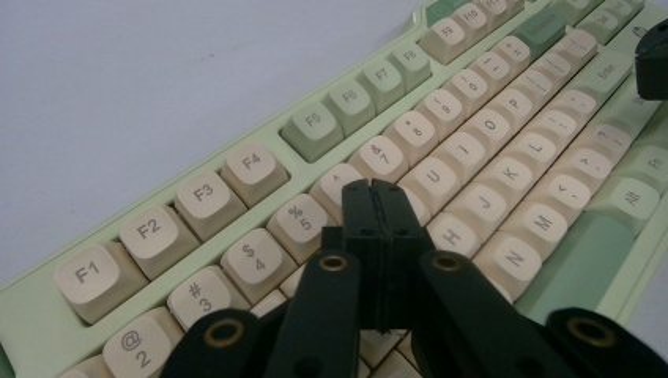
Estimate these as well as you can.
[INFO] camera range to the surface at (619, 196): 0.128 m
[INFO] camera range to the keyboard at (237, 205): 0.114 m
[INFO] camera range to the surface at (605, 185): 0.134 m
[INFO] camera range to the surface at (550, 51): 0.168 m
